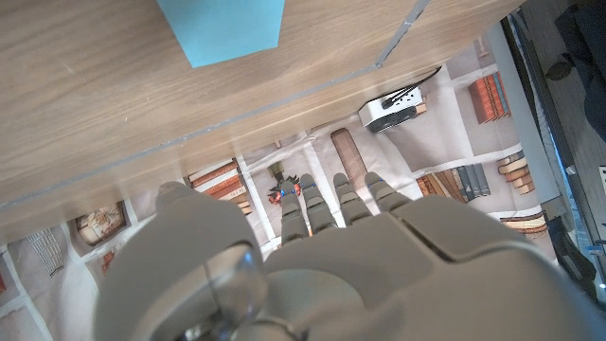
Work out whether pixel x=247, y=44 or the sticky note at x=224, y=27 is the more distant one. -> pixel x=247, y=44
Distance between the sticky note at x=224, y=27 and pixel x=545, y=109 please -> about 185.4 cm
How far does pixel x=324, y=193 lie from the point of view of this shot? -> about 58.4 cm
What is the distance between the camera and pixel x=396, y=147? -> about 59.6 cm
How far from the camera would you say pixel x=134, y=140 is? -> about 26.8 cm
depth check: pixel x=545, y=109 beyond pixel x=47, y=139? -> yes
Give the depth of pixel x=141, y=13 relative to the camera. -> about 12.2 cm
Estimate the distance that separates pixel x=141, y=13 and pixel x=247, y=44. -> about 7.4 cm
